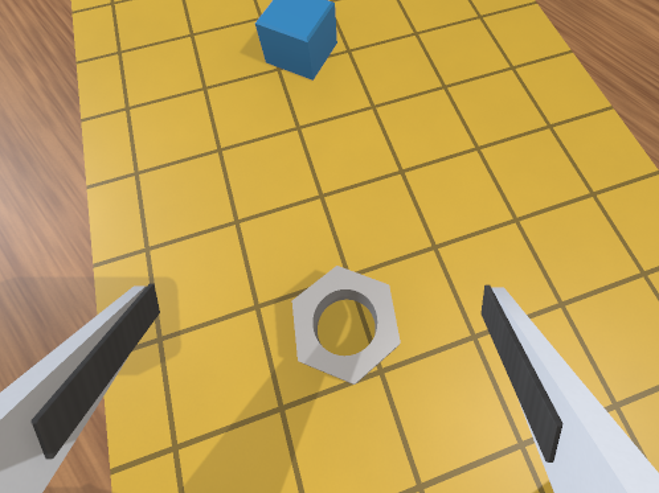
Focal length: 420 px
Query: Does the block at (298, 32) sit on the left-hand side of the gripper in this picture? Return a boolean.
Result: true
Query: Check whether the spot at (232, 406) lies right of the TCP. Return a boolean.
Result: false
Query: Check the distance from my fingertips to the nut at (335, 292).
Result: approximately 6.3 cm
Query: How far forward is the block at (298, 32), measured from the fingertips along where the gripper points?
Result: approximately 13.5 cm
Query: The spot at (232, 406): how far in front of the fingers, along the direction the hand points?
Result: approximately 3.6 cm
